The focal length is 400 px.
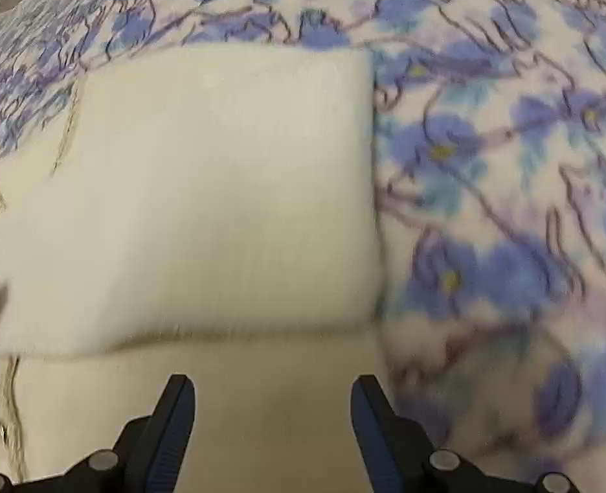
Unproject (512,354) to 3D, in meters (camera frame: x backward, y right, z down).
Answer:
(-0.162, 0.099, 0.048)

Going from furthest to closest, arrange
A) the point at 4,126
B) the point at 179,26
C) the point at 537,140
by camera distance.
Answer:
the point at 4,126, the point at 179,26, the point at 537,140

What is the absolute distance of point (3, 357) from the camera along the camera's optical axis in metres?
0.240

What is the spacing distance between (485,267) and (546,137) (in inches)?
3.61

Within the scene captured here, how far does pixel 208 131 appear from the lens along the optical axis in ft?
0.838

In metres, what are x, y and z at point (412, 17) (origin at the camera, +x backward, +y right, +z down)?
(-0.259, 0.086, -0.176)

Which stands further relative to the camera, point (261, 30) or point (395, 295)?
point (261, 30)

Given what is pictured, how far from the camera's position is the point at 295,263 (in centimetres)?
19.7

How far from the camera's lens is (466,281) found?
0.184 metres

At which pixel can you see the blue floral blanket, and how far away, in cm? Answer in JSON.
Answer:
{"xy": [562, 159], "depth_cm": 18.7}

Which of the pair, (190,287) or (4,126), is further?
(4,126)

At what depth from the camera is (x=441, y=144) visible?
0.716 ft

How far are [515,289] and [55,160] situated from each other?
0.381 metres

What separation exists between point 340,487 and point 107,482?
121mm

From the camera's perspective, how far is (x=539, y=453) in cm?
13.9

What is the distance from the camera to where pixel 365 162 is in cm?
20.7

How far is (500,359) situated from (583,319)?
0.159 feet

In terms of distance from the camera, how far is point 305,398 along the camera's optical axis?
0.570 ft
